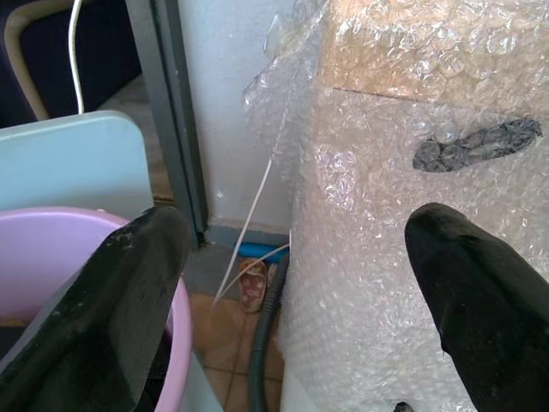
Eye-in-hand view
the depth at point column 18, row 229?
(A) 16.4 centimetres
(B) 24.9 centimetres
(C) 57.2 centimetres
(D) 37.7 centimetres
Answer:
D
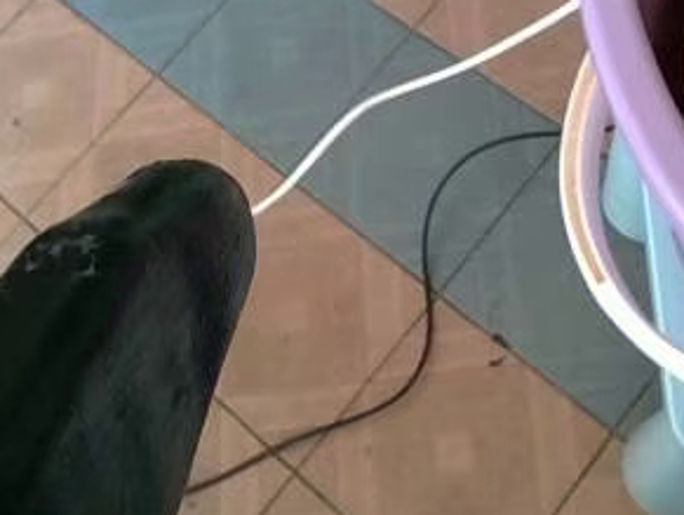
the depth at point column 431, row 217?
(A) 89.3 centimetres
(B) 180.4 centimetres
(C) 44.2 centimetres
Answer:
A
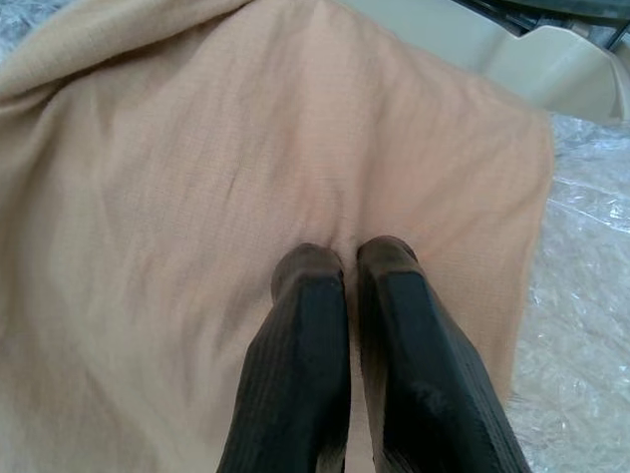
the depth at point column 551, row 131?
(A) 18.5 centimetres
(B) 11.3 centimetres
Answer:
B
